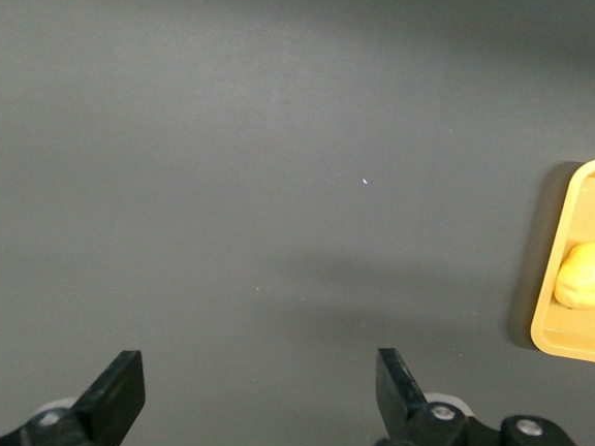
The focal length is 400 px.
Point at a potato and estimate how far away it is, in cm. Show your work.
Position in the image: (584, 274)
Endpoints: (583, 243), (583, 309)
Apparent span = 309 − 243 = 66 px
Actual span ≈ 8.4 cm
Depth = focal length × actual span ÷ apparent span = 400 × 8.4 ÷ 66 = 50.9 cm
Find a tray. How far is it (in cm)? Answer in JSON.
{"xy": [568, 336], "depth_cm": 55.1}
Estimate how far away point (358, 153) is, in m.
0.538
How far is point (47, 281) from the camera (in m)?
0.608
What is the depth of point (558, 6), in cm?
48.9
